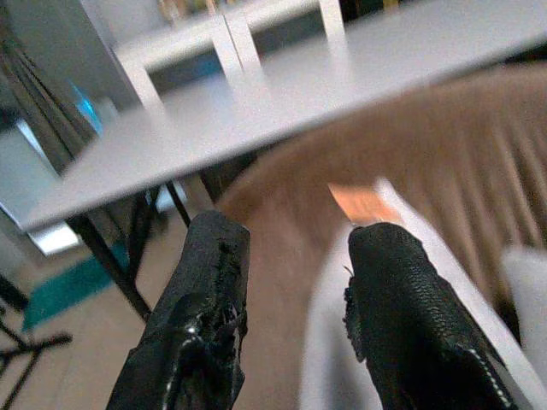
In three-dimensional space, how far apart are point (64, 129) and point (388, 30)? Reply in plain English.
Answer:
113.8 centimeters
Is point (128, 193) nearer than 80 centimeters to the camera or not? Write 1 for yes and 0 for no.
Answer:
1
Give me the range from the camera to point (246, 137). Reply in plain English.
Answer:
I'd estimate 57.0 centimeters.
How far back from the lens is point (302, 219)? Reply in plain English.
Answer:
Roughly 41.6 centimeters.
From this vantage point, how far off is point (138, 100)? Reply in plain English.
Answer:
About 105.1 centimeters.
